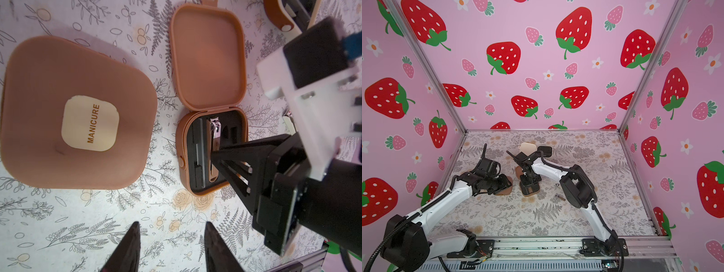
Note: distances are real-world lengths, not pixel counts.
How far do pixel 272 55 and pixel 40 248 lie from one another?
241mm

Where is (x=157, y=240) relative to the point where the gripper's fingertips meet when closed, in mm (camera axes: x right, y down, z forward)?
(-27, 78, 106)

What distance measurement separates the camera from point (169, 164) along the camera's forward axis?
0.624 feet

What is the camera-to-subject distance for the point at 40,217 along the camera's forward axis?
13.2 cm

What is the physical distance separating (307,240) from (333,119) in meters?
0.548

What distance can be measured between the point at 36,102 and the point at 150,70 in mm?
99

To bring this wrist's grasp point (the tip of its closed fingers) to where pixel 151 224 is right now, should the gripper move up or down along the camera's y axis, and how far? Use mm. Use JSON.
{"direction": "down", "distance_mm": 53}

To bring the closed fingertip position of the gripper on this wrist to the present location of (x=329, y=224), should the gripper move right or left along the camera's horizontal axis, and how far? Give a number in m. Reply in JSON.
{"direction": "right", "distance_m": 0.099}

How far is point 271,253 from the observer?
1.193ft

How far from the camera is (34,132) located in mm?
102

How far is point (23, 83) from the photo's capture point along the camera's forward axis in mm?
95

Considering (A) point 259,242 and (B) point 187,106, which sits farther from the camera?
(A) point 259,242

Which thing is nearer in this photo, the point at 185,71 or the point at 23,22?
the point at 23,22

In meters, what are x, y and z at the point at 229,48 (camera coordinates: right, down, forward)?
(0.061, -0.103, 0.200)

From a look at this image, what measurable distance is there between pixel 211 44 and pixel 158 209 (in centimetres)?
20.3

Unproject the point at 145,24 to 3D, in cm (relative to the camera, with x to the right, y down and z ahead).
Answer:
(-3.5, -10.2, 15.1)

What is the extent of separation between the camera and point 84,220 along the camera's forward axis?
0.151 metres

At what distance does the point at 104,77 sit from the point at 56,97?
0.036 metres

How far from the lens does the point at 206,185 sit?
206 mm

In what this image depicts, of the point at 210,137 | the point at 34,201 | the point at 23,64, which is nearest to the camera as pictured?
the point at 23,64

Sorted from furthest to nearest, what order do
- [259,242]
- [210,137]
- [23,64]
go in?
1. [259,242]
2. [210,137]
3. [23,64]

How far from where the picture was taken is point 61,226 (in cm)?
14.2

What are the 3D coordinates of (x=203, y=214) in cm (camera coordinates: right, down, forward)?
(3.4, 11.4, 23.3)

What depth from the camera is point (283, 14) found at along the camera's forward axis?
21.5cm

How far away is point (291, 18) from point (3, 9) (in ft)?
1.006

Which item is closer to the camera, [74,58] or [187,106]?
[74,58]

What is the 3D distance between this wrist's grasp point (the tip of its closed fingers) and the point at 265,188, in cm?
7.7
